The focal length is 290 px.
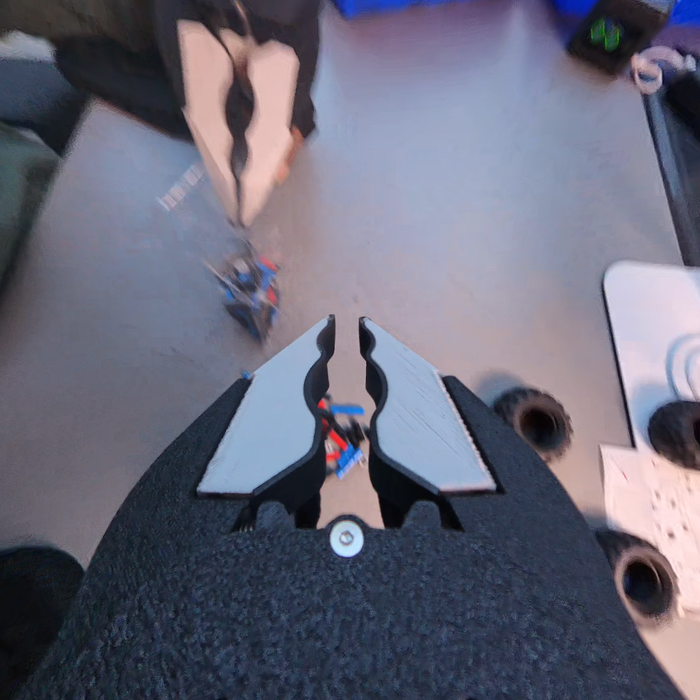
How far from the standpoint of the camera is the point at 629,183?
1.026ft

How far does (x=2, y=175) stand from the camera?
0.217 m

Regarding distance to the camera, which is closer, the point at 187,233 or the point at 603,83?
the point at 187,233

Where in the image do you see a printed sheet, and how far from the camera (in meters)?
(644,504), 0.220 meters

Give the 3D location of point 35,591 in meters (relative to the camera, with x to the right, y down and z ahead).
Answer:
(-0.167, 0.128, 0.156)

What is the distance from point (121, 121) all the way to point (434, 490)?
15.04 inches

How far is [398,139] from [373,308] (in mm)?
188

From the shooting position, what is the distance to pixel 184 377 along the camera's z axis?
21.1 centimetres

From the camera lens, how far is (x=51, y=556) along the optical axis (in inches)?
6.65

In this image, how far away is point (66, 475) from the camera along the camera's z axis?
7.36 inches

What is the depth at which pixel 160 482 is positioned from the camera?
0.065 meters

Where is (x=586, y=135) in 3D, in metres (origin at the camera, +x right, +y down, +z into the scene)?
(0.263, -0.238, 0.326)

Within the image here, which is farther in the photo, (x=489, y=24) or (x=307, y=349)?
(x=489, y=24)

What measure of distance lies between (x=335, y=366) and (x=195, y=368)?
10.2cm

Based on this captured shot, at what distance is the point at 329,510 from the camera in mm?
199

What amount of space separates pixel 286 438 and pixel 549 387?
0.244 m

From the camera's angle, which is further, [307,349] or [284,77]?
[284,77]

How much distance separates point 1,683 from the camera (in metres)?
0.144
